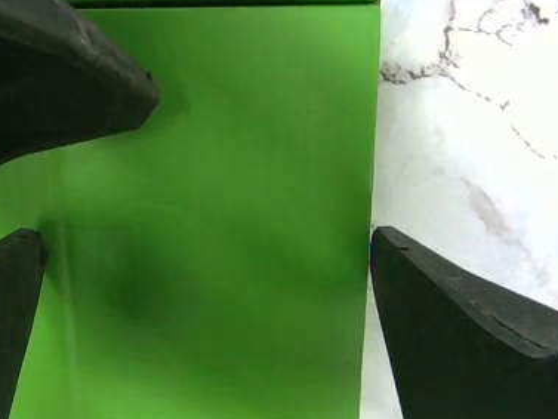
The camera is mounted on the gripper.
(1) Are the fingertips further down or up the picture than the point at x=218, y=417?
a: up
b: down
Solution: a
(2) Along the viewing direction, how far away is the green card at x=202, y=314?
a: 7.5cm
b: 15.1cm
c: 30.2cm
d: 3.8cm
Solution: b
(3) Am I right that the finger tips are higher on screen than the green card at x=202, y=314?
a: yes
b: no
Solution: a
